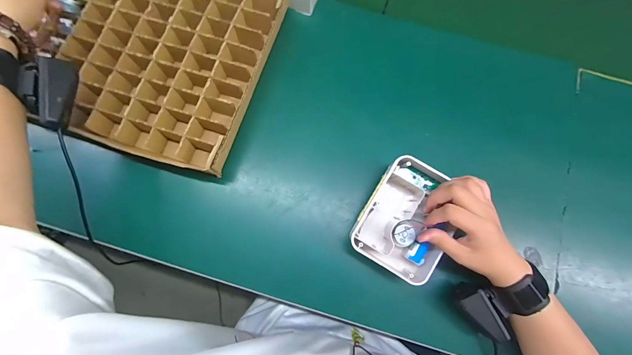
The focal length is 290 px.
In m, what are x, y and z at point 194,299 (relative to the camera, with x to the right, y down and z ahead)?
(-0.340, 0.341, 0.804)

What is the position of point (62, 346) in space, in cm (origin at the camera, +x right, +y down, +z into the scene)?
(-15.1, 10.0, 17.1)

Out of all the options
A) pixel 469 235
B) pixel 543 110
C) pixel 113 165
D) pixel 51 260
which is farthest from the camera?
pixel 543 110

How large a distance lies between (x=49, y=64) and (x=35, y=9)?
0.064m

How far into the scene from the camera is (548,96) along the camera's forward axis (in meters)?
0.449

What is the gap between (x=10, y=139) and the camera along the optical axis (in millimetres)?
258

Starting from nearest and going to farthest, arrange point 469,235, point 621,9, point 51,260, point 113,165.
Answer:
point 51,260 → point 469,235 → point 113,165 → point 621,9

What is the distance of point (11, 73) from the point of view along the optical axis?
27.3 cm

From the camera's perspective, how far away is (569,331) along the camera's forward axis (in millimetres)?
308

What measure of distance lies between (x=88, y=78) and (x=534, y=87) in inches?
25.35

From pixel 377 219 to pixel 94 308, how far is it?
0.976 ft

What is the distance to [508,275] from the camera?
307 millimetres

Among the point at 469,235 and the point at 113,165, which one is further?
the point at 113,165

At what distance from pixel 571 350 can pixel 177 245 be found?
512 millimetres

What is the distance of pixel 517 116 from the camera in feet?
1.625

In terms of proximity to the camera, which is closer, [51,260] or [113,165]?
[51,260]

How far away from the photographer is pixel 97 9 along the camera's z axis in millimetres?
393

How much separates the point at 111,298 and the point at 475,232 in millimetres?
376

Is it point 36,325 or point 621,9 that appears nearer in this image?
point 36,325

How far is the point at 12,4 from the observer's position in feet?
0.913

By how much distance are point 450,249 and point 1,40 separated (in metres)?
0.482

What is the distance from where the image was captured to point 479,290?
1.051 feet

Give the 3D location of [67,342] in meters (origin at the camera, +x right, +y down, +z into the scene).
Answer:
(-0.149, 0.100, 0.173)
